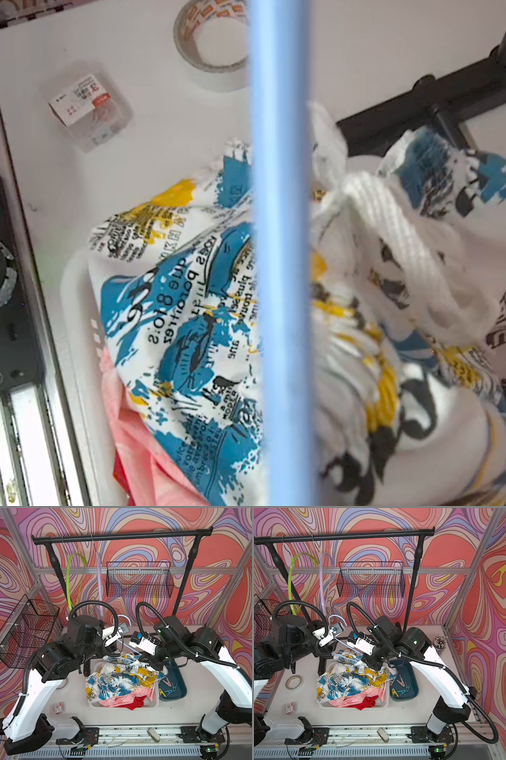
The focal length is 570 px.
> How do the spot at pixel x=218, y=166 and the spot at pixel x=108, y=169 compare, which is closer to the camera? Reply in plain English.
The spot at pixel x=218, y=166.
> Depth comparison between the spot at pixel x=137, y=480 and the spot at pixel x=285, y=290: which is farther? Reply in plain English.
It would be the spot at pixel x=137, y=480.
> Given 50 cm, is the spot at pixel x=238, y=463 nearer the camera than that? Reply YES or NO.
YES
